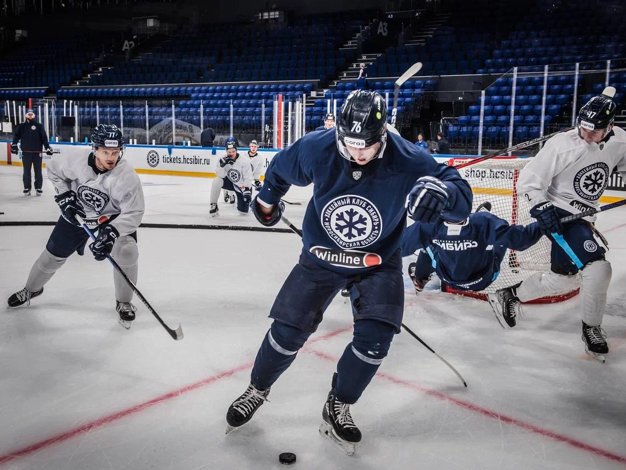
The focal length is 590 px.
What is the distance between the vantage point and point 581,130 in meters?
2.96

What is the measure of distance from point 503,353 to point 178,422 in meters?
1.65

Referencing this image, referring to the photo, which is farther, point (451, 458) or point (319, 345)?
point (319, 345)

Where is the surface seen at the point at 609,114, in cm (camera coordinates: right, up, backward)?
(143, 58, -285)

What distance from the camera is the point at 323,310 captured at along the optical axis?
7.02 feet

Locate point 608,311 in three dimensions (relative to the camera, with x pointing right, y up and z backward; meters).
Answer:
(1.84, -0.48, -3.68)

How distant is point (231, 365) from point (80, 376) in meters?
0.66

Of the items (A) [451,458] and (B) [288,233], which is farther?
(B) [288,233]

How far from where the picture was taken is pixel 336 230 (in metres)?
2.02

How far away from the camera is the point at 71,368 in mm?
2680

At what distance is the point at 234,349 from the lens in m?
2.92

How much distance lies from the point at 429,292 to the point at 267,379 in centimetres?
212

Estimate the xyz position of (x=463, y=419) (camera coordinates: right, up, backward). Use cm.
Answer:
(57, -70, -224)

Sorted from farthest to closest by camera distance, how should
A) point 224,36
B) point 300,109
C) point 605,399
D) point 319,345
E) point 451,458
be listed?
1. point 224,36
2. point 300,109
3. point 319,345
4. point 605,399
5. point 451,458

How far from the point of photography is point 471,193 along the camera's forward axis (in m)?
1.87

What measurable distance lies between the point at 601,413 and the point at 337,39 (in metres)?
16.8

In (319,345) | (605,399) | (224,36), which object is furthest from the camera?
(224,36)

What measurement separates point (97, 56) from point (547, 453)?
76.3 ft

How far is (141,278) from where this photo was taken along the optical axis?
4.31 meters

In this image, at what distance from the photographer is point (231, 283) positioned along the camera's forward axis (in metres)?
4.21

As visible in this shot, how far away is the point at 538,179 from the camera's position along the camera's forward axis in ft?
9.89

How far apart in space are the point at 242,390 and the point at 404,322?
126cm

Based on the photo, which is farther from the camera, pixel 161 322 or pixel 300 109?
pixel 300 109
